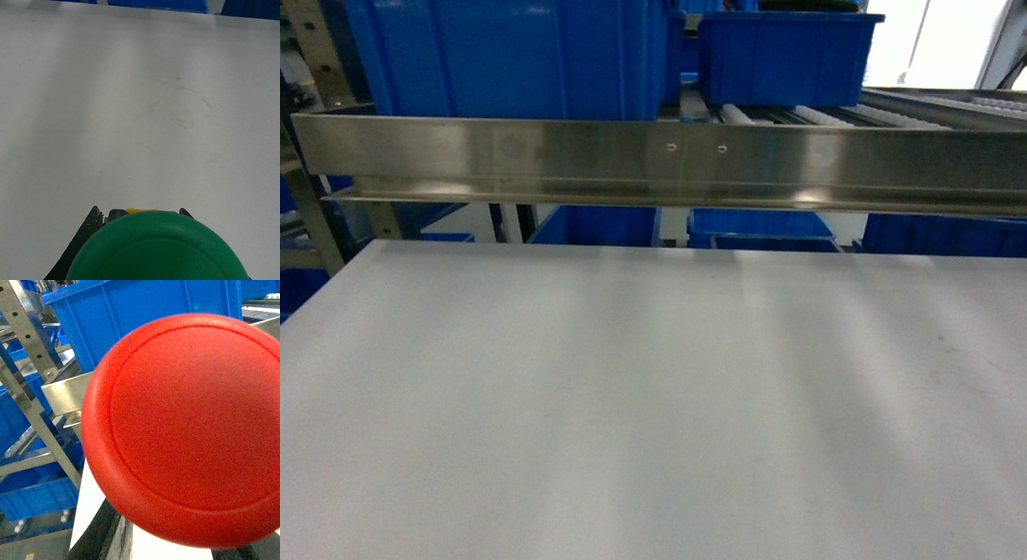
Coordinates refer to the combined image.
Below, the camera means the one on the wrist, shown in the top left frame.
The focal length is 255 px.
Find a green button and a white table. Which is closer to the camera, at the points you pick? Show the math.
Green button: at (158, 261), depth ~ 5.9 cm
White table: at (66, 114), depth ~ 31.5 cm
Compare the depths: 5.9 < 31.5
Closer to the camera: green button
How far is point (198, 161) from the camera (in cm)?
28.3
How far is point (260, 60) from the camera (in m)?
0.393
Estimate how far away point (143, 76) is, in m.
0.365
